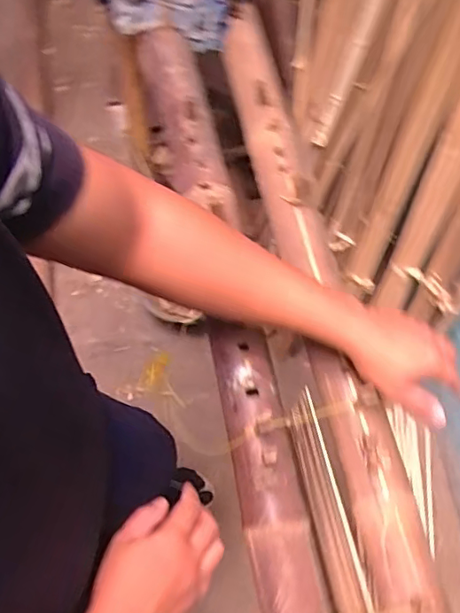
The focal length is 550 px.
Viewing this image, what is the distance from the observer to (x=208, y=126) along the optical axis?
2.567 ft

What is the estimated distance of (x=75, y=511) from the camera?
48.2cm

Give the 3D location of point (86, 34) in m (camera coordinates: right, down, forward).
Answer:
(-0.469, -0.888, 1.790)

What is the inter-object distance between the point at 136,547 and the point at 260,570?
14.5cm

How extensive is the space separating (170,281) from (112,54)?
1.508 metres

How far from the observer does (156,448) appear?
0.860m

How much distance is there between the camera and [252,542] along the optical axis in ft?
1.949

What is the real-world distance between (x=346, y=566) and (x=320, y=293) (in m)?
0.292

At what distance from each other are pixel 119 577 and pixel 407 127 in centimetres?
79.0

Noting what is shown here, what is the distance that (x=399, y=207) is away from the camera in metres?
1.059

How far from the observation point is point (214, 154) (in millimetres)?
761

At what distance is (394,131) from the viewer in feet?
3.100

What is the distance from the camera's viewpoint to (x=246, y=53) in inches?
32.42

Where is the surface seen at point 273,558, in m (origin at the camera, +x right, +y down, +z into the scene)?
(0.044, 0.255, 0.569)

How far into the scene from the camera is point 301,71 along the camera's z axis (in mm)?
1073

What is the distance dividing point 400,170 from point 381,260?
0.229 m

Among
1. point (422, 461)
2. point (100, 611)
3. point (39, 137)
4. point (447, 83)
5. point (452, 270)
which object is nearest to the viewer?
point (39, 137)

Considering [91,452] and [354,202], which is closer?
[91,452]

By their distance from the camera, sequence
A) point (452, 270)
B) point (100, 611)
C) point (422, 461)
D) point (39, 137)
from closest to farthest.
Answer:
point (39, 137)
point (100, 611)
point (452, 270)
point (422, 461)

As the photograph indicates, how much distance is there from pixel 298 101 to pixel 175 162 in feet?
1.547

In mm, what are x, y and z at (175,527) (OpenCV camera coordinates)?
(-51, 207, 528)

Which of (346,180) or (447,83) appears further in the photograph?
(346,180)

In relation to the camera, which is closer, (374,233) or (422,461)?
(374,233)
